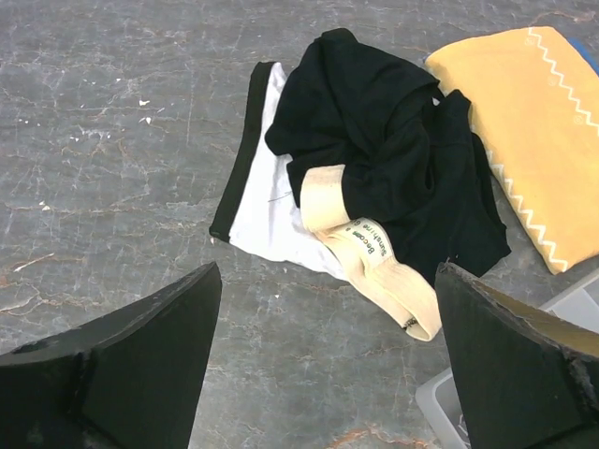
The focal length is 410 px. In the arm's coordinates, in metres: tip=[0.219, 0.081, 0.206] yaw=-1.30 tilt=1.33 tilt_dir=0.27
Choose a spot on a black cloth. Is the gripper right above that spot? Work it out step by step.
Black cloth: at (359, 119)
Spot straight below the gripper: (324, 350)
Gap right in the image: about 0.030 m
Gap up in the image: about 0.194 m
Image right, in the arm's axes = (cos(yaw), sin(yaw)) = (cos(-1.30), sin(-1.30)) = (0.267, -0.964)
Image up, in the arm's axes = (-sin(yaw), cos(yaw)) = (0.964, 0.267)
Move = gap right * image right + gap up * image up = 0.030 * (0.267, -0.964) + 0.194 * (0.964, 0.267) = (0.195, 0.023) m
New position = tip + move = (0.219, 0.081) + (0.195, 0.023) = (0.414, 0.104) m
Distance to move = sqrt(0.195^2 + 0.023^2) = 0.196 m
Lined up (within 0.02 m)? 0.196 >= 0.02, so no
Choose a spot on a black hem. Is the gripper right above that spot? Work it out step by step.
Black hem: at (260, 74)
Spot straight below the gripper: (324, 350)
Gap right in the image: about -0.067 m
Gap up in the image: about 0.261 m
Image right, in the arm's axes = (cos(yaw), sin(yaw)) = (cos(-1.30), sin(-1.30)) = (0.267, -0.964)
Image up, in the arm's axes = (-sin(yaw), cos(yaw)) = (0.964, 0.267)
Move = gap right * image right + gap up * image up = -0.067 * (0.267, -0.964) + 0.261 * (0.964, 0.267) = (0.234, 0.134) m
New position = tip + move = (0.219, 0.081) + (0.234, 0.134) = (0.453, 0.215) m
Distance to move = sqrt(0.234^2 + 0.134^2) = 0.270 m
Lined up (within 0.02 m)? 0.270 >= 0.02, so no
